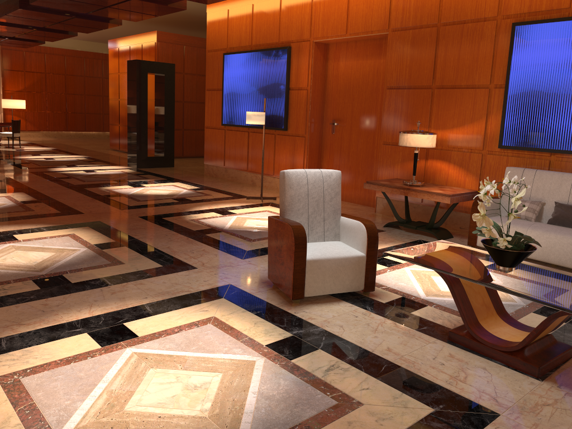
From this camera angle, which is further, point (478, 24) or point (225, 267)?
point (478, 24)

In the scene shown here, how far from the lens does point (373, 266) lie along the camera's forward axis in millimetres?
3946

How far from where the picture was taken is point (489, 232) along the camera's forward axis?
9.56ft

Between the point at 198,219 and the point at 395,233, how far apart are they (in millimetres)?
2559

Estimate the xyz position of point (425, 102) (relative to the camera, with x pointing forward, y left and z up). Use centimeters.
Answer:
(672, -190, 125)

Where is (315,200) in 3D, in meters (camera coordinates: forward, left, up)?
(4.13, -0.24, -0.05)

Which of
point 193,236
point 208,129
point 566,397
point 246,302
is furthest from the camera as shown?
point 208,129

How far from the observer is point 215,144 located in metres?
10.6

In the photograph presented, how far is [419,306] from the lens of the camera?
12.5ft

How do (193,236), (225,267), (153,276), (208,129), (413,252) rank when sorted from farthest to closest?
(208,129), (193,236), (225,267), (153,276), (413,252)

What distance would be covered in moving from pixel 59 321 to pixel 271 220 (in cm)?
170

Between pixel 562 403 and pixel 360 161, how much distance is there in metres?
5.78

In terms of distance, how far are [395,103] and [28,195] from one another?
572 centimetres

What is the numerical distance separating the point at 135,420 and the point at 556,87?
5323 millimetres

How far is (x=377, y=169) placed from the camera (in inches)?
294

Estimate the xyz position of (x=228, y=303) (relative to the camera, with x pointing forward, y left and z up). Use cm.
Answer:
(370, 43, -81)

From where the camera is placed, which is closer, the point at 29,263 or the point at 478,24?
the point at 29,263

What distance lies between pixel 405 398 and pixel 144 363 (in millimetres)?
1428

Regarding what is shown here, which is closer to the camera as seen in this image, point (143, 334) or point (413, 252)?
point (143, 334)

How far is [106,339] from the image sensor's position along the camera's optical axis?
9.98 feet

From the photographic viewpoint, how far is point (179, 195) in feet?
27.2

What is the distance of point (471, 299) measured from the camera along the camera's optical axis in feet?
10.7

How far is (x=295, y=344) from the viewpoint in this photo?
309cm
